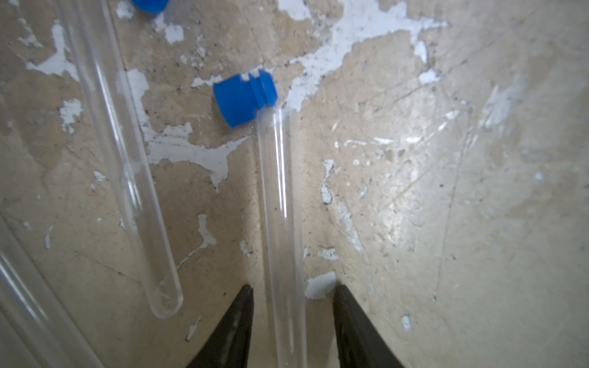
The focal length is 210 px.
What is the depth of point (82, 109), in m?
0.094
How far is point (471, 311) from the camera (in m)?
0.092
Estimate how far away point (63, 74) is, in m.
0.092
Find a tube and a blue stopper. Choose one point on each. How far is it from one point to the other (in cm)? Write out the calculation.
Tube: pixel (86, 19), depth ≈ 8.6 cm
Blue stopper: pixel (242, 96), depth ≈ 7.8 cm
Difference across the image ≈ 7.5 cm
Depth difference = 8.6 - 7.8 = 0.8 cm
Total distance = √(difference across the image² + depth difference²) = √(7.5² + 0.8²) = 7.5 cm
